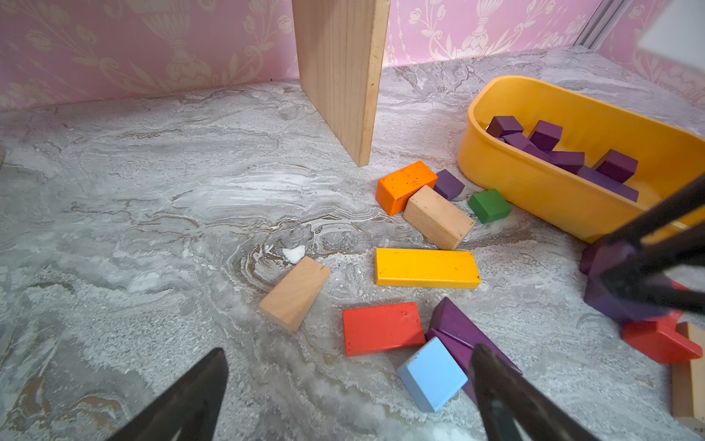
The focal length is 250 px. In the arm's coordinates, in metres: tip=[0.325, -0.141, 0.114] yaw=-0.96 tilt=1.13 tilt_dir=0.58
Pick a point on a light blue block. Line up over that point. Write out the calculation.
Light blue block: at (431, 374)
Going straight down, the gripper lands at: (340, 387)
Error right in the image ≈ 0.059 m
Error up in the image ≈ 0.004 m
Image right, in the arm's axes = (cos(yaw), sin(yaw)) = (cos(-0.96), sin(-0.96)) = (0.574, -0.819)
Image up, in the arm's axes = (-sin(yaw), cos(yaw)) = (0.819, 0.574)
Move = error right × image right + error up × image up = 0.059 × (0.574, -0.819) + 0.004 × (0.819, 0.574) = (0.037, -0.046) m
Target = tip + move = (0.325, -0.141) + (0.037, -0.046) = (0.362, -0.187) m
Distance to move = √(0.037² + (-0.046)²) = 0.059 m
Lined up already (within 0.02 m)? 0.059 ≥ 0.02, so no
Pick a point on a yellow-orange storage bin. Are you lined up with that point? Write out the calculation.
Yellow-orange storage bin: at (584, 208)
Going straight down, the gripper lands at: (340, 387)
Error right in the image ≈ 0.225 m
Error up in the image ≈ 0.127 m
Image right, in the arm's axes = (cos(yaw), sin(yaw)) = (cos(-0.96), sin(-0.96)) = (0.574, -0.819)
Image up, in the arm's axes = (-sin(yaw), cos(yaw)) = (0.819, 0.574)
Move = error right × image right + error up × image up = 0.225 × (0.574, -0.819) + 0.127 × (0.819, 0.574) = (0.233, -0.111) m
Target = tip + move = (0.325, -0.141) + (0.233, -0.111) = (0.558, -0.252) m
Distance to move = √(0.233² + (-0.111)²) = 0.258 m
Lined up (within 0.02 m)? 0.258 ≥ 0.02, so no
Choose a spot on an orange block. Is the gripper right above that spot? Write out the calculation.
Orange block: at (405, 181)
Going straight down, the gripper lands at: (340, 387)
Error right in the image ≈ 0.064 m
Error up in the image ≈ 0.166 m
Image right, in the arm's axes = (cos(yaw), sin(yaw)) = (cos(-0.96), sin(-0.96)) = (0.574, -0.819)
Image up, in the arm's axes = (-sin(yaw), cos(yaw)) = (0.819, 0.574)
Move = error right × image right + error up × image up = 0.064 × (0.574, -0.819) + 0.166 × (0.819, 0.574) = (0.173, 0.043) m
Target = tip + move = (0.325, -0.141) + (0.173, 0.043) = (0.498, -0.098) m
Distance to move = √(0.173² + 0.043²) = 0.178 m
Lined up (within 0.02 m)? 0.178 ≥ 0.02, so no
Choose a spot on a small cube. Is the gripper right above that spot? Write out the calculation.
Small cube: at (488, 204)
Going straight down, the gripper lands at: (340, 387)
Error right in the image ≈ 0.156 m
Error up in the image ≈ 0.152 m
Image right, in the arm's axes = (cos(yaw), sin(yaw)) = (cos(-0.96), sin(-0.96)) = (0.574, -0.819)
Image up, in the arm's axes = (-sin(yaw), cos(yaw)) = (0.819, 0.574)
Move = error right × image right + error up × image up = 0.156 × (0.574, -0.819) + 0.152 × (0.819, 0.574) = (0.214, -0.041) m
Target = tip + move = (0.325, -0.141) + (0.214, -0.041) = (0.539, -0.182) m
Distance to move = √(0.214² + (-0.041)²) = 0.218 m
Lined up (within 0.02 m)? 0.218 ≥ 0.02, so no
